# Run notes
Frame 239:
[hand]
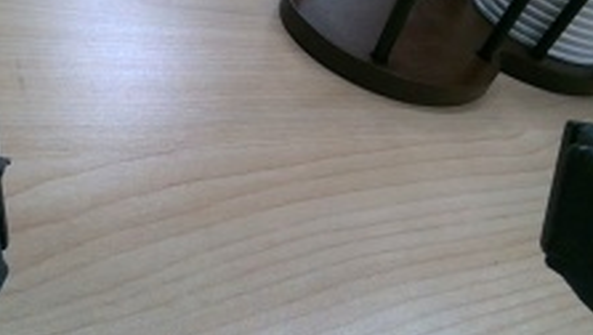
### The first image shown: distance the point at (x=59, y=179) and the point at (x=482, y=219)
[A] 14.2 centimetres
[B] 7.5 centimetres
[A] 14.2 centimetres

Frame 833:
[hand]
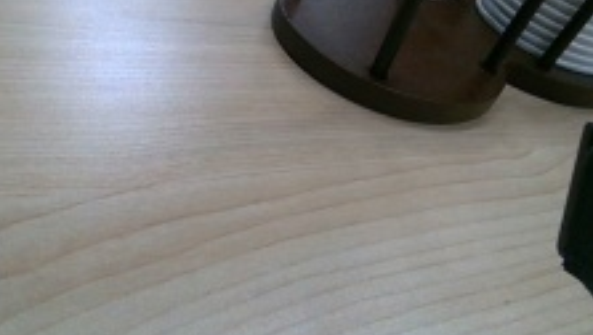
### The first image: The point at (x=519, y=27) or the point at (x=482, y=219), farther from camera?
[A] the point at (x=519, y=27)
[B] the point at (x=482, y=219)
[A] the point at (x=519, y=27)

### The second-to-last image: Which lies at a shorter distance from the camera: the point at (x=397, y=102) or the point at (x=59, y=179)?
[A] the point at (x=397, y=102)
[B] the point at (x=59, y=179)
[B] the point at (x=59, y=179)

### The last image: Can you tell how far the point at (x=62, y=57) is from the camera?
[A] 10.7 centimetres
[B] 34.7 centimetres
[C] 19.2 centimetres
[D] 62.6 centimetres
[C] 19.2 centimetres

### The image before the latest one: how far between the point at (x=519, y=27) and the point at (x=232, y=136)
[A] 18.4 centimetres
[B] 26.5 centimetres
[A] 18.4 centimetres

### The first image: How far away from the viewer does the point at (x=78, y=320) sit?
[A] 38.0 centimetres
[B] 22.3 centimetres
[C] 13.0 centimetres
[C] 13.0 centimetres

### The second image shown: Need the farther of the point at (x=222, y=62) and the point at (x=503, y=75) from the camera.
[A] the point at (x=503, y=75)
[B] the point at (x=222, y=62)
[A] the point at (x=503, y=75)

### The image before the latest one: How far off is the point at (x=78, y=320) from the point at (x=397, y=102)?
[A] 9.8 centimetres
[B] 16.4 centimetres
[B] 16.4 centimetres

